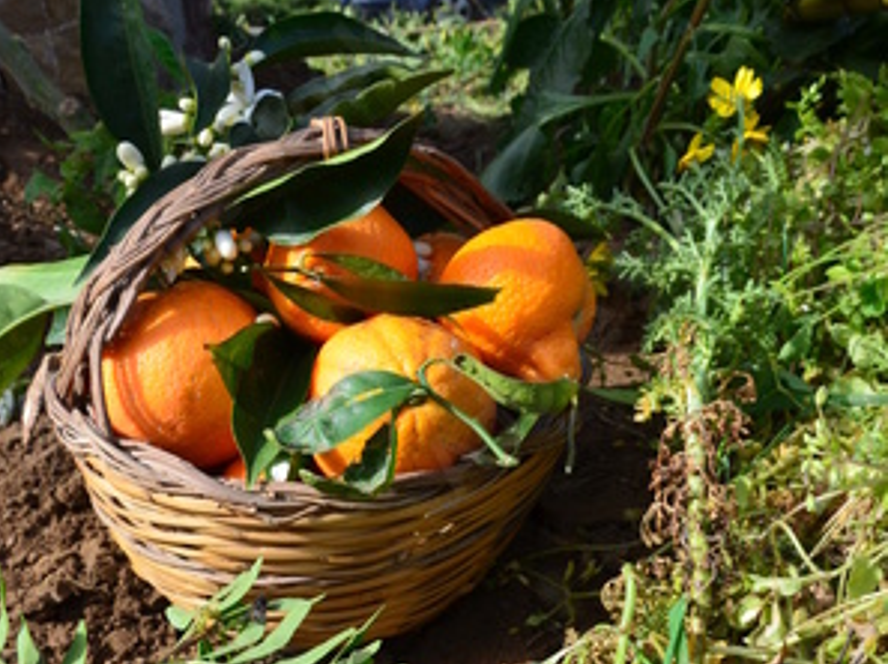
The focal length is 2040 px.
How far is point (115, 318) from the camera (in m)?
0.952
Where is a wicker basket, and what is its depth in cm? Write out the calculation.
Pixel: (285, 518)
Edges: (106, 261), (441, 608)
Size in pixels = √((441 - 106)² + (608 - 261)²) = 482 px
Physical size ≈ 22.6 cm
Distance = focal length × physical size / size in pixels = 2040 × 22.6 / 482 = 95.7 cm
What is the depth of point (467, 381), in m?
0.949
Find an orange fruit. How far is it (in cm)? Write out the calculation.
Pixel: (174, 372)
Edges: (168, 450), (183, 279)
Size in pixels = √((183 - 168)² + (450 - 279)²) = 172 px
Physical size ≈ 8.1 cm
Distance = focal length × physical size / size in pixels = 2040 × 8.1 / 172 = 96.1 cm
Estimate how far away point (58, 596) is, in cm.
106.0
